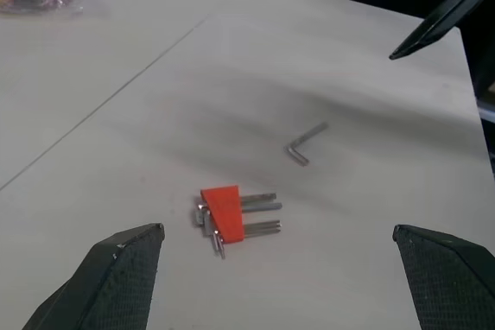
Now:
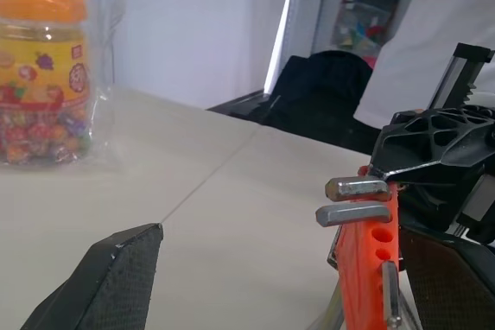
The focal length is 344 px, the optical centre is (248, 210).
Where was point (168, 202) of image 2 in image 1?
[159, 45]
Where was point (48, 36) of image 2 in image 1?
out of view
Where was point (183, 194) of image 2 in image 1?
[174, 39]
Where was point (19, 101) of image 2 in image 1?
out of view
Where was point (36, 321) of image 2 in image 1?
on the gripper
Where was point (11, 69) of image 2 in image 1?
out of view
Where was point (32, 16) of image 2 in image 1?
out of view
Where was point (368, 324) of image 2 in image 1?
on the gripper
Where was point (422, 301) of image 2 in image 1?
on the gripper
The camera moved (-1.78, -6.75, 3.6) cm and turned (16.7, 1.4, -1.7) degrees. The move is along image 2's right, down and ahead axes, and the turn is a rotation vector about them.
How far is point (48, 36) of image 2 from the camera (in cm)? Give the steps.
Match in image 1: out of view, so can't triangulate
Depth by eye ≈ 35.6 cm
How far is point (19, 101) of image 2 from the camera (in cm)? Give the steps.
Match in image 1: out of view, so can't triangulate
Depth by eye ≈ 36.7 cm
